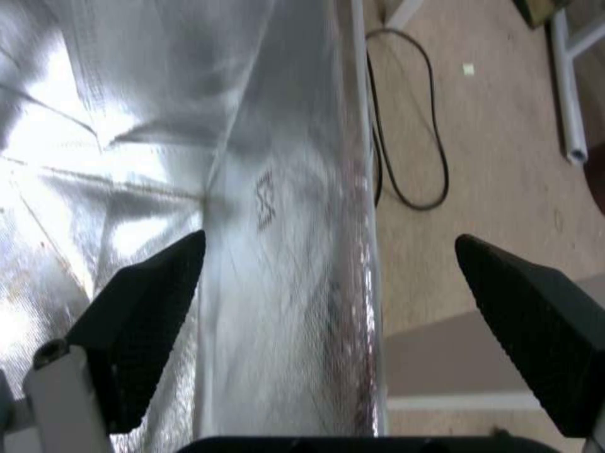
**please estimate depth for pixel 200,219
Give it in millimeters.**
359 mm.

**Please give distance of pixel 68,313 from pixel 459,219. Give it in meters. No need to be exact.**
0.59 m.

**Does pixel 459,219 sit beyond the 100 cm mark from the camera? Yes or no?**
No.

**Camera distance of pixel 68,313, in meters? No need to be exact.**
0.29 m.

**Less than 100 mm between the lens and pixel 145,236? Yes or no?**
No.

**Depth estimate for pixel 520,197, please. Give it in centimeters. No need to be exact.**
69 cm.

